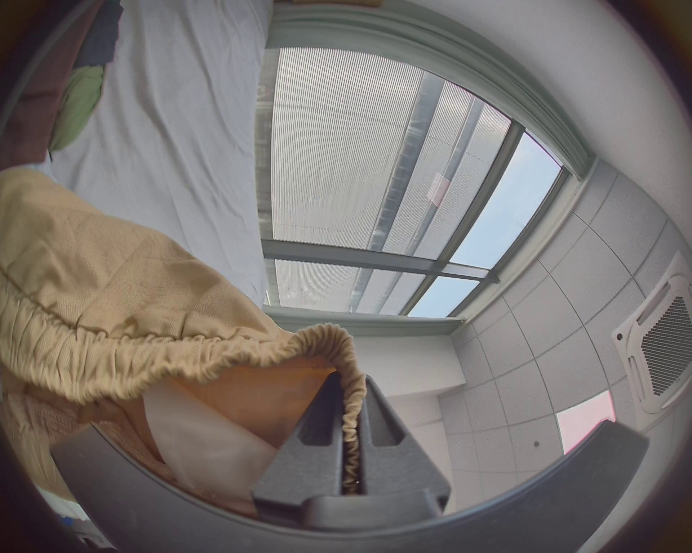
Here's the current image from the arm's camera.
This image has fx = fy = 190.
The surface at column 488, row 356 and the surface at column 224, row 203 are 9.3 ft apart.
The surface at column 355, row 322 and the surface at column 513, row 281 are 6.2 ft apart.
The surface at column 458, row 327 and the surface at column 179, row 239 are 10.1 ft apart.
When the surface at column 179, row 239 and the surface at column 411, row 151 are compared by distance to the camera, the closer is the surface at column 179, row 239.
